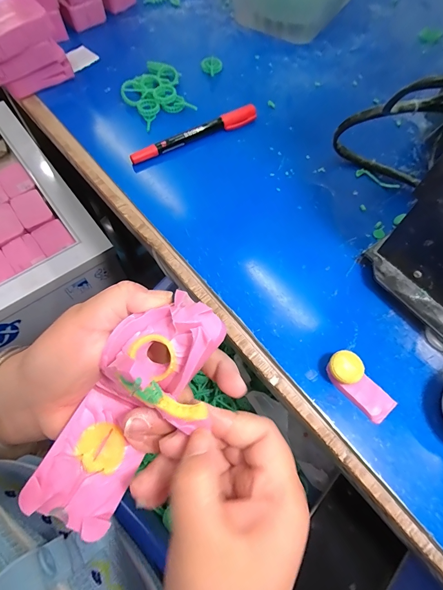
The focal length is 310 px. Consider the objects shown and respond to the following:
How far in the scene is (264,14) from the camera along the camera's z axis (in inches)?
15.41

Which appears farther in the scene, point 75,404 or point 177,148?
point 177,148

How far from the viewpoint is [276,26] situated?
39.1cm

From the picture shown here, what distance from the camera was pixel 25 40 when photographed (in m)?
0.298

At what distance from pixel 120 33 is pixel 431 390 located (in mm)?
528

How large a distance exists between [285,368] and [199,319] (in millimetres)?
85

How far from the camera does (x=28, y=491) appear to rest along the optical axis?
0.149 meters

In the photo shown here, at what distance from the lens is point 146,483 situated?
15.3cm

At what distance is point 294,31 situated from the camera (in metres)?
0.386

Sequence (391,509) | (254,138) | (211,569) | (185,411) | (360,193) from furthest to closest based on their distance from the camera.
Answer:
(254,138), (360,193), (391,509), (185,411), (211,569)

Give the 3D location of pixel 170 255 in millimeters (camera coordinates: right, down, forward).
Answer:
(-42, -33, 256)

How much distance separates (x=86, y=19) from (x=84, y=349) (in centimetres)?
46.2

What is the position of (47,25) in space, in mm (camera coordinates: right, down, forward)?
(-166, -258, 299)

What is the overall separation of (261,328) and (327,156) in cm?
19.4

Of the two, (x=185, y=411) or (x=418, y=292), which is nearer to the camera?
(x=185, y=411)

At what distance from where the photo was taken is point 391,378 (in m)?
0.210

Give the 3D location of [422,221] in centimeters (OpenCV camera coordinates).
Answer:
(12.5, -4.6, 19.4)

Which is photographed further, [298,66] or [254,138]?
[298,66]

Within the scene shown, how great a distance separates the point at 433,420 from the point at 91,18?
57.1 centimetres

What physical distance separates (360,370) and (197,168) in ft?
0.739

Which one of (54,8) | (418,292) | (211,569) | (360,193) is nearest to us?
(211,569)

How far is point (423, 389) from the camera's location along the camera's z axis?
207mm

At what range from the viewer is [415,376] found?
21.1 cm
